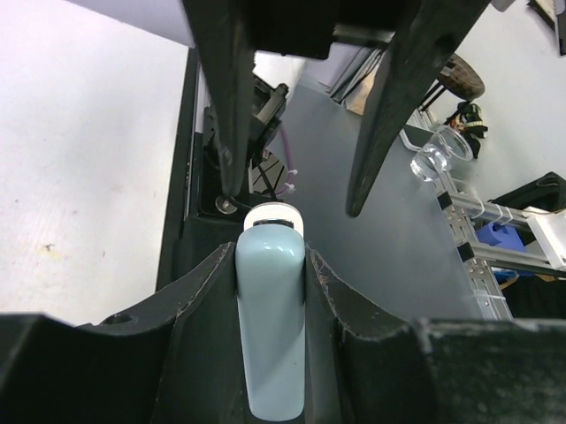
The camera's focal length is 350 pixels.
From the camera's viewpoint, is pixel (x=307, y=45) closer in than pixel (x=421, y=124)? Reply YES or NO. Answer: YES
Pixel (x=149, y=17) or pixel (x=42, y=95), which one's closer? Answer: Pixel (x=42, y=95)
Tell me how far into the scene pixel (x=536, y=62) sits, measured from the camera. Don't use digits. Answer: Two hundred seven centimetres
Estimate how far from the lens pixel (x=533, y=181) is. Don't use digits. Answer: One hundred eighty-seven centimetres
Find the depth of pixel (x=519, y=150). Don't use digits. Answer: Two hundred thirteen centimetres
